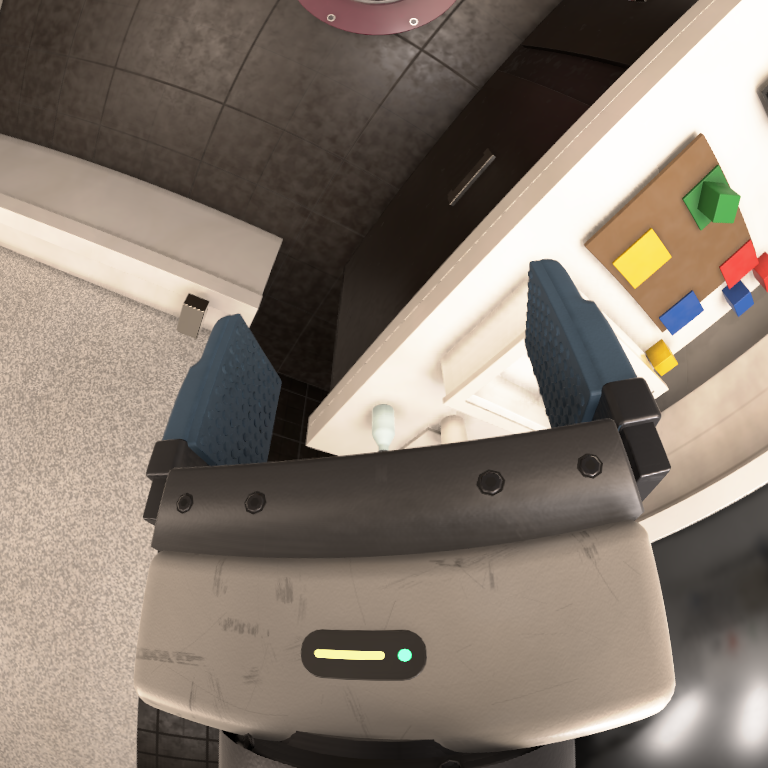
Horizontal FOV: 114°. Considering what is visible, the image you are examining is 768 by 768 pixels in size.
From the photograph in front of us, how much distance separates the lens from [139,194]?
1.166 meters

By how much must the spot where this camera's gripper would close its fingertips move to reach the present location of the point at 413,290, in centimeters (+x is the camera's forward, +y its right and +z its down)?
(71.7, 6.5, -19.0)

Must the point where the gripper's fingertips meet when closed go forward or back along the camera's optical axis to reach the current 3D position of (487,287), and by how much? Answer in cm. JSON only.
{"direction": "forward", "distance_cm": 52.8}

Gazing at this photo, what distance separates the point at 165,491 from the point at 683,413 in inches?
43.66

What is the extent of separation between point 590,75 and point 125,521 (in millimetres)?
1487

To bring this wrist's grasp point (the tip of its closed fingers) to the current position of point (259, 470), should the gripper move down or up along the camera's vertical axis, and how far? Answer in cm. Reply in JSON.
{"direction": "down", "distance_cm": 3.7}

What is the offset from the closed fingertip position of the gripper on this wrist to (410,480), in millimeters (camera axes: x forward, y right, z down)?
(-65, 3, 36)

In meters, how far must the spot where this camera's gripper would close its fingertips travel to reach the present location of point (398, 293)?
0.811

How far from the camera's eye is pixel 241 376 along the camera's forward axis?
0.120 m

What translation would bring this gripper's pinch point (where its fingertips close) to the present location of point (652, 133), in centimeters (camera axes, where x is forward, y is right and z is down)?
(27.2, 41.1, -36.6)

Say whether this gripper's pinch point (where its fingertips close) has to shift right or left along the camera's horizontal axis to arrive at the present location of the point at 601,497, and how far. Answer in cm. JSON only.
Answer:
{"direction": "right", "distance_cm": 3.4}

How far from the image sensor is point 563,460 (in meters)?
0.060

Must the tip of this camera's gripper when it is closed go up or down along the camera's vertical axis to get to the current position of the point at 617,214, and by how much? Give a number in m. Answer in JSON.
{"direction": "up", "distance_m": 0.256}

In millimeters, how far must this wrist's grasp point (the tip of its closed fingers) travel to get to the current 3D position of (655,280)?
718

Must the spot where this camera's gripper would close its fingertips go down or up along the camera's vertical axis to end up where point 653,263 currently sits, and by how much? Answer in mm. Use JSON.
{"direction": "up", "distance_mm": 199}

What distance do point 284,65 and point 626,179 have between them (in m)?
1.135

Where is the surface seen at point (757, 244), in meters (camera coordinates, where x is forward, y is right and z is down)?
(0.512, 0.806, -0.301)

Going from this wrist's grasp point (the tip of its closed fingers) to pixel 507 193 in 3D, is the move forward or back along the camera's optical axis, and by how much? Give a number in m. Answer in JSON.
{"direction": "forward", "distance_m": 0.507}

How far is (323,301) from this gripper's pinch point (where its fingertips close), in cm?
171.1

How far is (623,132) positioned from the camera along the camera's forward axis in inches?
16.21
